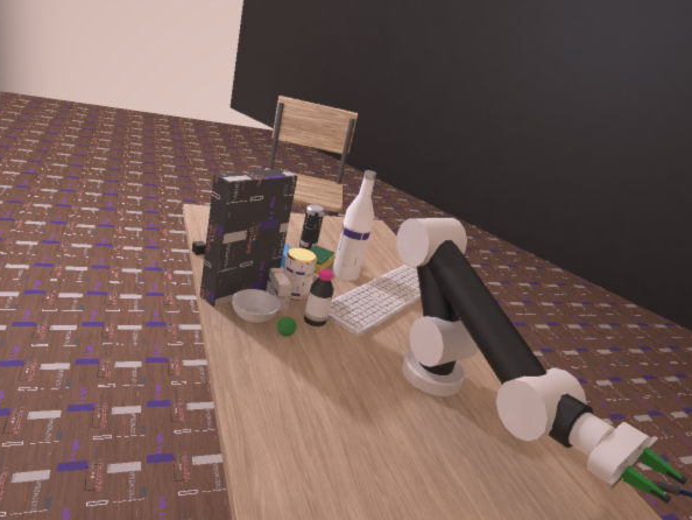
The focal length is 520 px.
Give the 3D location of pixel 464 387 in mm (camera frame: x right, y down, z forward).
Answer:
(252, 272, 1117)

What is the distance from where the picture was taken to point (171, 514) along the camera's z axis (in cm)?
141.4

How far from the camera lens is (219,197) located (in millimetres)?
1085

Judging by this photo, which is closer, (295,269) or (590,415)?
(590,415)

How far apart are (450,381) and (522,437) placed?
224 mm

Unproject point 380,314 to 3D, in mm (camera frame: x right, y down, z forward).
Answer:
(84, 133, 1283)

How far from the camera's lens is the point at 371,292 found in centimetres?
137.6

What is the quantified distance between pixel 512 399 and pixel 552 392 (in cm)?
6.5

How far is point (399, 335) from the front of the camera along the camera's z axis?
4.094 ft

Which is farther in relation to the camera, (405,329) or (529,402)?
(405,329)

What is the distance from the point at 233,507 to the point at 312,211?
89.9cm

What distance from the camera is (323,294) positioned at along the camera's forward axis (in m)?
1.165

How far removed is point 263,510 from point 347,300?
632 mm

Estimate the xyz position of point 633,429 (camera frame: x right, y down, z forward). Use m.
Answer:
(0.433, 0.256, 0.794)

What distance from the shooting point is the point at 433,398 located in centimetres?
106.2

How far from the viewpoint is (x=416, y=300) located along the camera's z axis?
4.646 ft

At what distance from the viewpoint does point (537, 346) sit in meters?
2.698

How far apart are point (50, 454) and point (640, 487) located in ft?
4.892

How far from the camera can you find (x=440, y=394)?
106.4 centimetres

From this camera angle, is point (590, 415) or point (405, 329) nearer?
point (590, 415)

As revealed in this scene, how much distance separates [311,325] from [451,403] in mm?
353
